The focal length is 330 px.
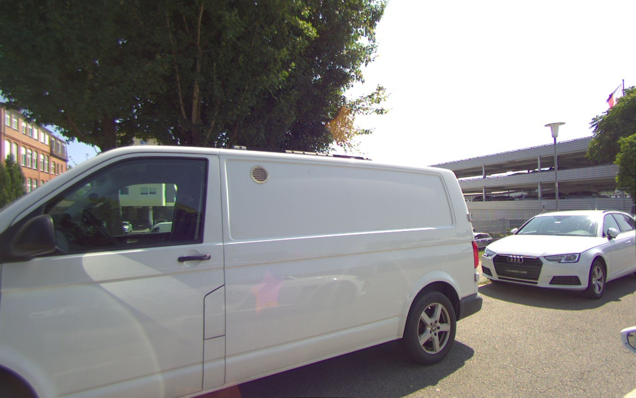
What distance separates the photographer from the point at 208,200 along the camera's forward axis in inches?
92.0

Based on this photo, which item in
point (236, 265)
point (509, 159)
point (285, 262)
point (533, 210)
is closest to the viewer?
point (236, 265)

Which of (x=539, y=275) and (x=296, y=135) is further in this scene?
(x=296, y=135)

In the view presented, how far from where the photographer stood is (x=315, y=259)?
103 inches

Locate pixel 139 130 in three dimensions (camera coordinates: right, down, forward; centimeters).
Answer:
(-348, -131, 627)

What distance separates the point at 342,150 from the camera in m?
7.95

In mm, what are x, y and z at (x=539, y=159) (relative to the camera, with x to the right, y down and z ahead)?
(28854, -5305, 42986)

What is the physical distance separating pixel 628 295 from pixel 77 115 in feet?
32.3

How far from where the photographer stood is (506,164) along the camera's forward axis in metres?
47.4

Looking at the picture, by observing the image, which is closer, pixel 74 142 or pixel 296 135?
pixel 74 142

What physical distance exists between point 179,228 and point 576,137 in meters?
43.9

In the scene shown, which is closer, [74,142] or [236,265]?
[236,265]

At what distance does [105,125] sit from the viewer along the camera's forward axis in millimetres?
5139

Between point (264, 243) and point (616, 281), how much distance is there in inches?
275

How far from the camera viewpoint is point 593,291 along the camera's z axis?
5.52 metres

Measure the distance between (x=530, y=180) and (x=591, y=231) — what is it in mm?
39805

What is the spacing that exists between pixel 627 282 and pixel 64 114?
1114 cm

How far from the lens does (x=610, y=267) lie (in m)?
5.87

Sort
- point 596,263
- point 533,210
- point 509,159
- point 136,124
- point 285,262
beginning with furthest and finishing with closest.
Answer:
point 509,159, point 533,210, point 136,124, point 596,263, point 285,262

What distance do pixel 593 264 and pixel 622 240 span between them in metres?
1.47

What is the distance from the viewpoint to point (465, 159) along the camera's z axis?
4935 centimetres

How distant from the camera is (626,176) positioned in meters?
19.2

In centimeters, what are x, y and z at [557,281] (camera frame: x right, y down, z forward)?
(387, 125, 531)
